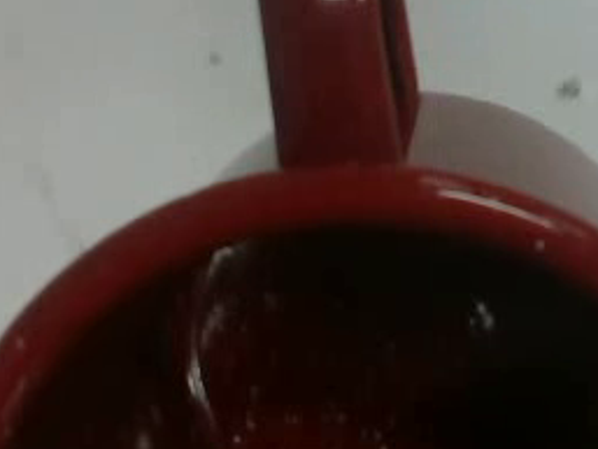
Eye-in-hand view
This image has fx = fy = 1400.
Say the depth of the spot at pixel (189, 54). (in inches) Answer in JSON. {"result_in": 17.0}
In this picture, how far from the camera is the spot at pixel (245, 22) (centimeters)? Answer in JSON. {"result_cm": 42.5}
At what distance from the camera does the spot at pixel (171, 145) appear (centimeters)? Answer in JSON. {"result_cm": 43.4}
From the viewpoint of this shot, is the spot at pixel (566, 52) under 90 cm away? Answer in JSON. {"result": true}
